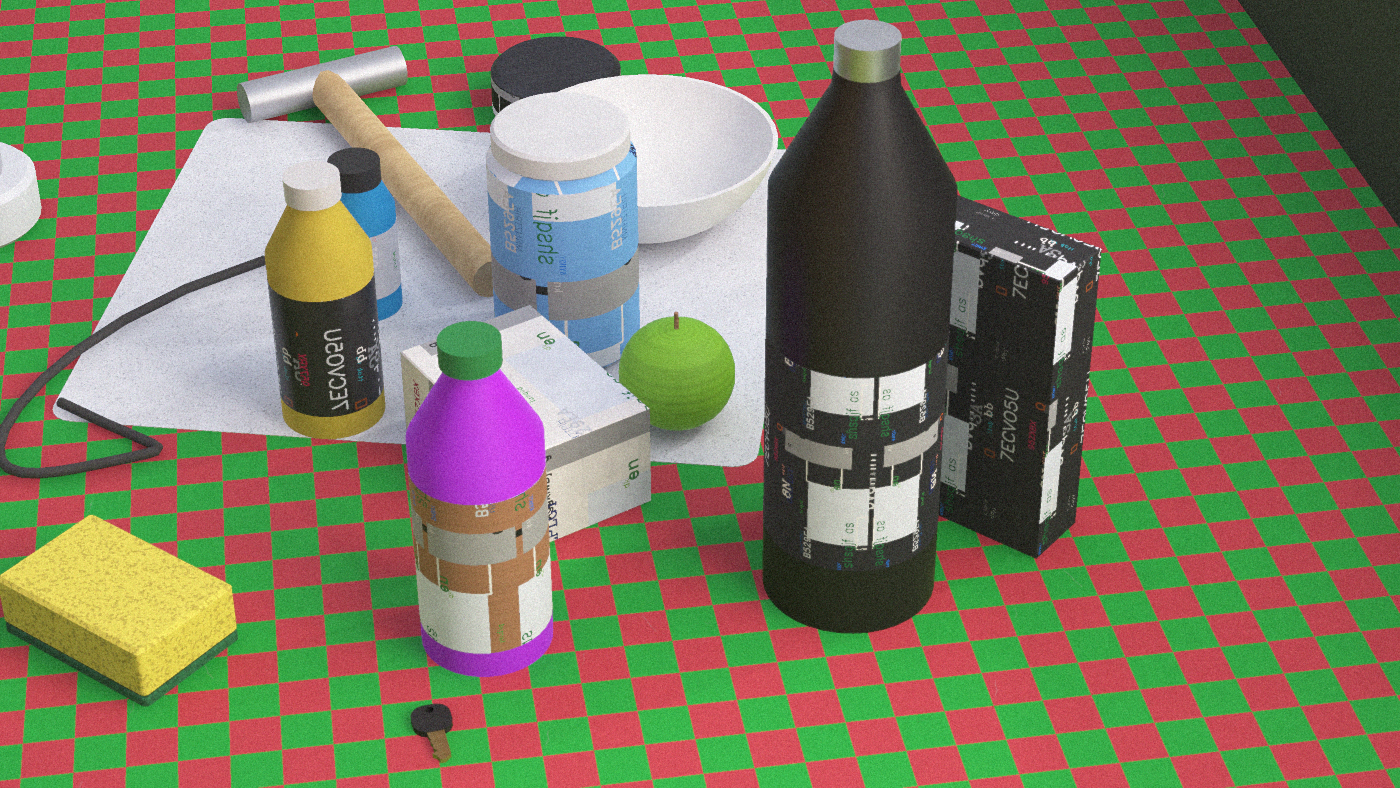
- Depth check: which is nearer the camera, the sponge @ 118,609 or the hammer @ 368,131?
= sponge
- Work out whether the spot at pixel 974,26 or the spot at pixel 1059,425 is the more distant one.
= spot at pixel 974,26
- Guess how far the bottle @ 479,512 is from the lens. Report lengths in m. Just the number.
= 1.27
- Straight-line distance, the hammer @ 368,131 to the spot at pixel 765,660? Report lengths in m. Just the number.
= 0.54
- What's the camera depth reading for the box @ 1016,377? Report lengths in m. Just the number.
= 1.35
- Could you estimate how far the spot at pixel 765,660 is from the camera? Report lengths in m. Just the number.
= 1.34
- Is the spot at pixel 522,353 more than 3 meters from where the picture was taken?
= no
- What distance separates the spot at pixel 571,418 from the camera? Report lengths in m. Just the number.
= 1.40
